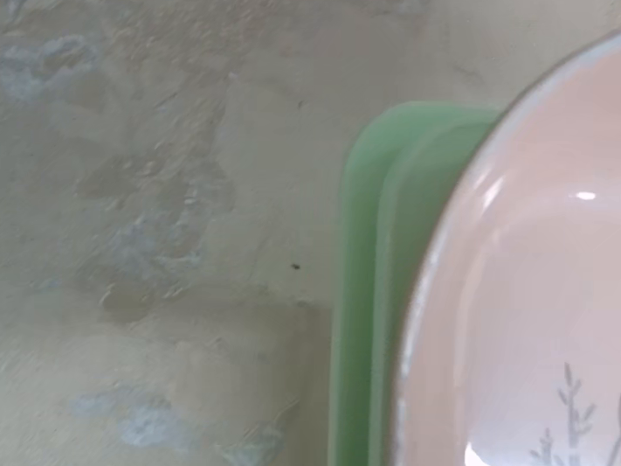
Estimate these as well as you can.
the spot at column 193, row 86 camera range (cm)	21
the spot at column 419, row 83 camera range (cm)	24
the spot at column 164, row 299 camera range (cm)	20
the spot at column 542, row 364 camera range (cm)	13
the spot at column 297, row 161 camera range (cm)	22
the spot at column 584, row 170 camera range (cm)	12
